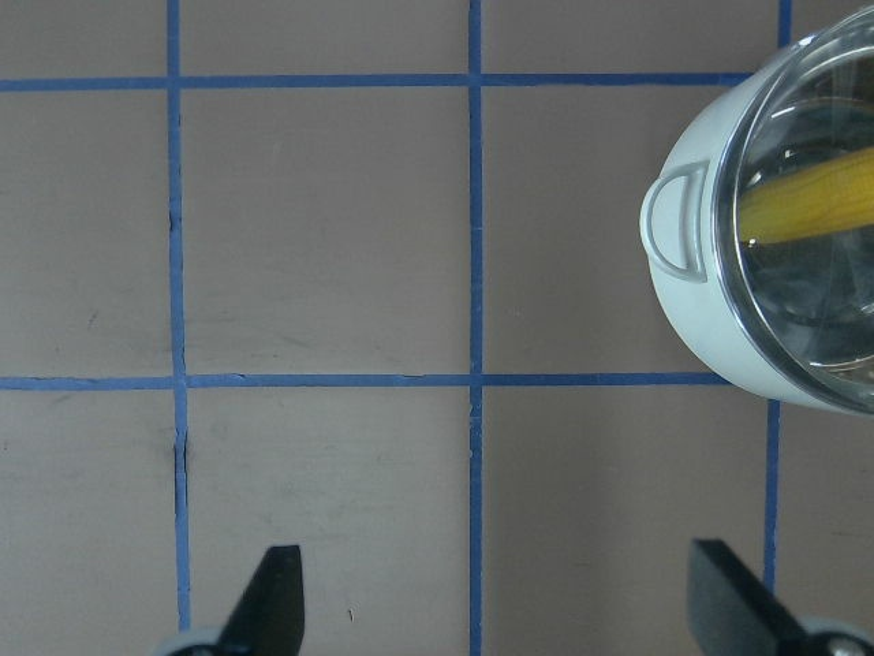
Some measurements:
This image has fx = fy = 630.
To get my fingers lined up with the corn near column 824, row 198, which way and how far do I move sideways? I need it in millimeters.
241 millimeters right, roughly.
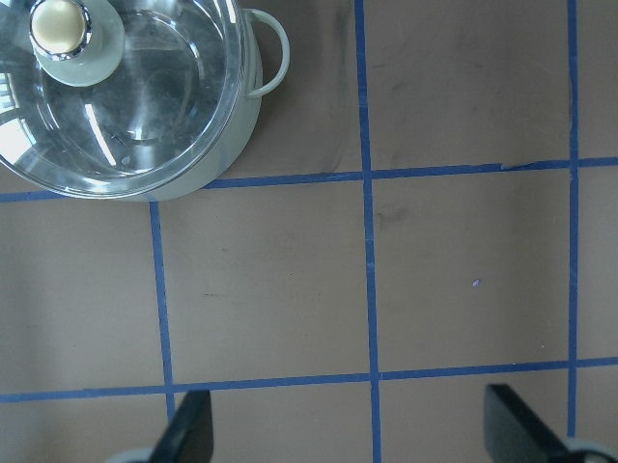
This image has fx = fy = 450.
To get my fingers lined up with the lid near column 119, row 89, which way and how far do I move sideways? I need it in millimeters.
203 millimeters left, roughly.
